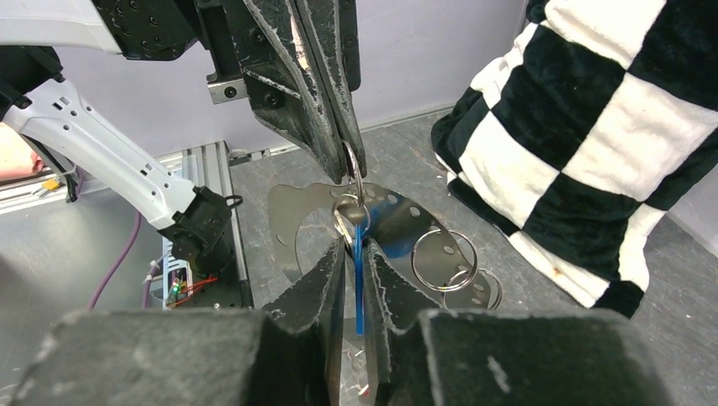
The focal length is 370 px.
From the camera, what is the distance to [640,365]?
30 mm

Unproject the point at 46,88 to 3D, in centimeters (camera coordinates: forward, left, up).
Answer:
(37.8, 32.4, 12.1)

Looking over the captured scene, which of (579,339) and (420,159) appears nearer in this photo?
(579,339)

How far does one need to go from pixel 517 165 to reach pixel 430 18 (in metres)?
0.40

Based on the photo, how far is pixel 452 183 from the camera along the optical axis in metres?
0.67

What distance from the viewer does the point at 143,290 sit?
0.57 meters

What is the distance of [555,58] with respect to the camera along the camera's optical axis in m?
0.49

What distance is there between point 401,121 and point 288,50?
2.416ft

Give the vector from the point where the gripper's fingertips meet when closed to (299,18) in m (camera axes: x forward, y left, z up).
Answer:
(-0.015, 0.020, 0.086)

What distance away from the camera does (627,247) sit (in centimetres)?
54.3

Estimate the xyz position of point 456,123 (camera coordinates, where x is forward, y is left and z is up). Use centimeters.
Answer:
(72.1, -19.6, 16.0)

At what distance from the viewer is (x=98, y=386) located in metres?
0.03

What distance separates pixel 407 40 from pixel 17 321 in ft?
2.75

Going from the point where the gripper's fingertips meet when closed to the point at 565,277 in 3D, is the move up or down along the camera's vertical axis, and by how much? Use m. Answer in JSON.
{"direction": "down", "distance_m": 0.093}

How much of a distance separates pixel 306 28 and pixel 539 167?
48.1cm

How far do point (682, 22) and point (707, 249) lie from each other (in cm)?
38.3

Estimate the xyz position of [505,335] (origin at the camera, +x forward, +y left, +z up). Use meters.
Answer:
(0.032, -0.013, -0.011)

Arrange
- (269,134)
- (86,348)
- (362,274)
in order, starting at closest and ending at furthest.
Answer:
(86,348) → (362,274) → (269,134)

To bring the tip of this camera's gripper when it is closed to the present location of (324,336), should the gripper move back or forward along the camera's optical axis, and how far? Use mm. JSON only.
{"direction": "back", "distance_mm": 76}

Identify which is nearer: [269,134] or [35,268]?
[35,268]

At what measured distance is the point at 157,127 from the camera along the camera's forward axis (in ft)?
2.41

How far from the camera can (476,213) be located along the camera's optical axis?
25.28 inches

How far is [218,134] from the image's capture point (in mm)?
789

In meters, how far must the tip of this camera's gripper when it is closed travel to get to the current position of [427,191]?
0.55

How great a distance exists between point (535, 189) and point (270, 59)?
48.1 cm

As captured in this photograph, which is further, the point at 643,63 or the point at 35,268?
the point at 35,268

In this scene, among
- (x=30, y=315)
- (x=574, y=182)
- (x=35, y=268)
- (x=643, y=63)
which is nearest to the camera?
(x=643, y=63)
